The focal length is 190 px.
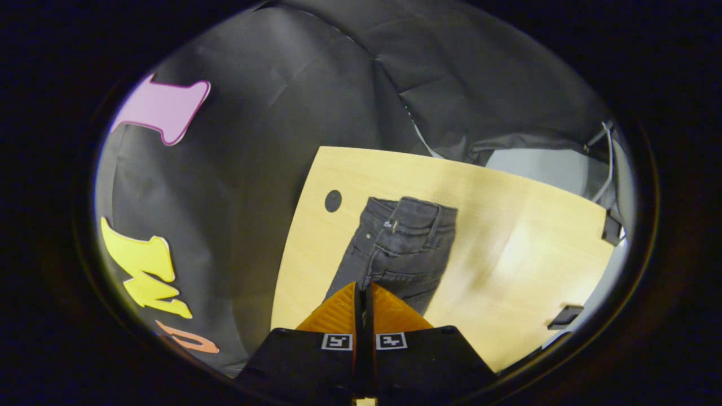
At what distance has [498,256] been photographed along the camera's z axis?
0.198m

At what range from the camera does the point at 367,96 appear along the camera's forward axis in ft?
1.550

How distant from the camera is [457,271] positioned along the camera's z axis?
232mm

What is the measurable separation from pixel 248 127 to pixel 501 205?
51.0cm

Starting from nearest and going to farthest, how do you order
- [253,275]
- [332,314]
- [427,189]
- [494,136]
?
[332,314]
[427,189]
[253,275]
[494,136]

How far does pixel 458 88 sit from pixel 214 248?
994 millimetres

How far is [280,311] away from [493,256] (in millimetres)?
669

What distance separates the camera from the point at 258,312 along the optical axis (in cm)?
46.0

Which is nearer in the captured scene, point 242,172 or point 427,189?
point 427,189

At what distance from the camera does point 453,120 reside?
0.687 m

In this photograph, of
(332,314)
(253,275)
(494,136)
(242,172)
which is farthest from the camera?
(494,136)

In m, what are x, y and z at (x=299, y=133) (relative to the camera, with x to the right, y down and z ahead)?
(-0.163, -0.218, 0.416)

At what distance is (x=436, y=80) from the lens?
47.6cm

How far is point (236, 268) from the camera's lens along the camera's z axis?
1.250 feet

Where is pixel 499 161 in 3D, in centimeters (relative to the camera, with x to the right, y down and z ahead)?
(76.5, -29.0, 77.2)

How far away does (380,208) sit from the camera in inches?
12.70

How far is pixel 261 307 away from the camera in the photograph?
0.470 m

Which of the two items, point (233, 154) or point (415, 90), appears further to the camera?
point (415, 90)

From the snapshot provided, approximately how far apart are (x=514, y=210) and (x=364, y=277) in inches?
9.04

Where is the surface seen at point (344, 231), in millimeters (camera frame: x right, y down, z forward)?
(-39, 58, 382)

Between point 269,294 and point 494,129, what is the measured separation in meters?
1.292

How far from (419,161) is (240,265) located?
20.48 inches

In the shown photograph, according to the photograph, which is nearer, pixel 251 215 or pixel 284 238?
pixel 251 215
